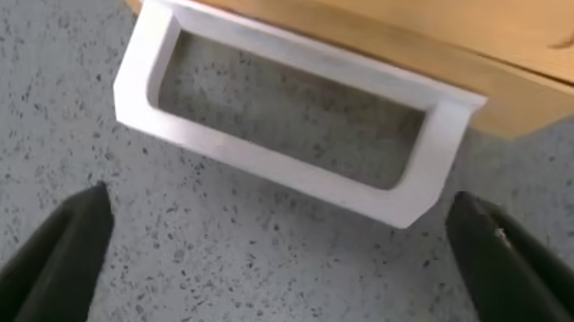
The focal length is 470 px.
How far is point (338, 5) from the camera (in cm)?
15.8
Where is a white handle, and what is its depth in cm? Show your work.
Pixel: (171, 13)
Endpoints: (125, 54), (451, 165)
Apparent size = √((451 - 125)² + (165 - 54)²) = 344 px
Real size ≈ 14.5 cm
Depth = focal length · real size / apparent size = 470 · 14.5 / 344 = 19.8 cm
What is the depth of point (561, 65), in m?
0.15
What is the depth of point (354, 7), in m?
0.16
